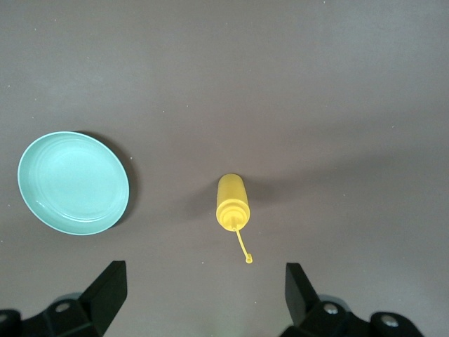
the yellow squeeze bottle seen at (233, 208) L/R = right
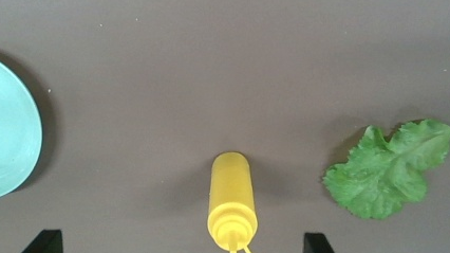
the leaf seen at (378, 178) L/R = right
